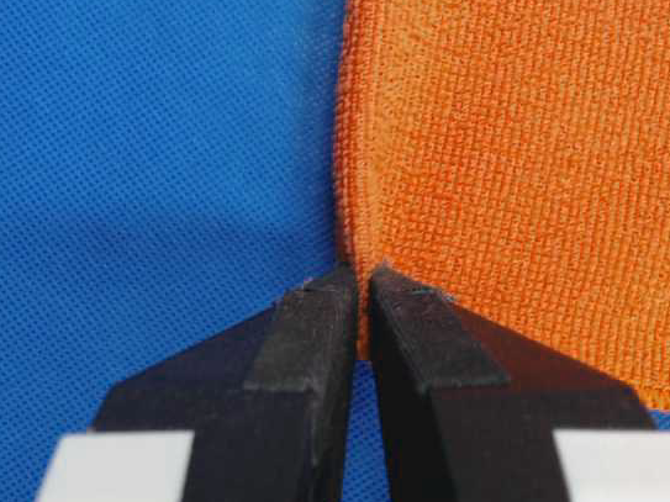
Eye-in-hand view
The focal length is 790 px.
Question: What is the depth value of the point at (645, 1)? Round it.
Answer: 7 in.

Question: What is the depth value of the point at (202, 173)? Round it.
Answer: 6 in.

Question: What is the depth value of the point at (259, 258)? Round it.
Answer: 6 in.

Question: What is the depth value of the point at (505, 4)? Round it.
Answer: 7 in.

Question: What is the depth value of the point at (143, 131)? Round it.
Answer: 6 in.

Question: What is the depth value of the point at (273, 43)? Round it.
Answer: 6 in.

